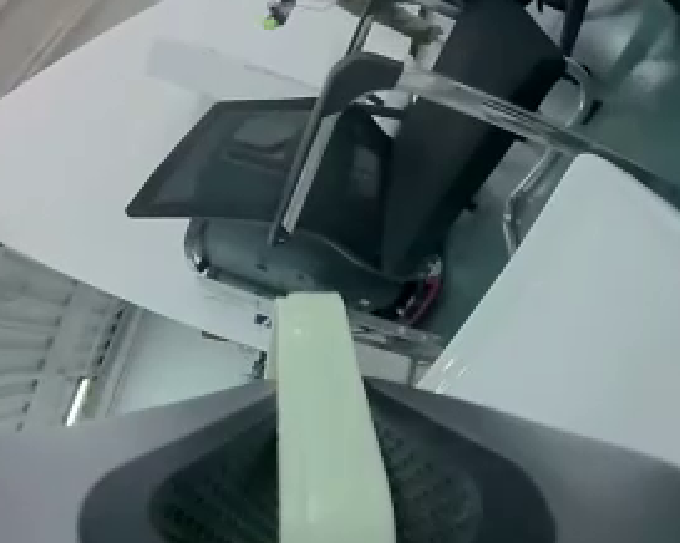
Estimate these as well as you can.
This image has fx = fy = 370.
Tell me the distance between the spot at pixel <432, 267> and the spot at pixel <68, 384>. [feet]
14.0ft
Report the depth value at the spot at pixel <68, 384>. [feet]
12.1ft
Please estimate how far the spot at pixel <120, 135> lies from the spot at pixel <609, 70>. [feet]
8.8ft
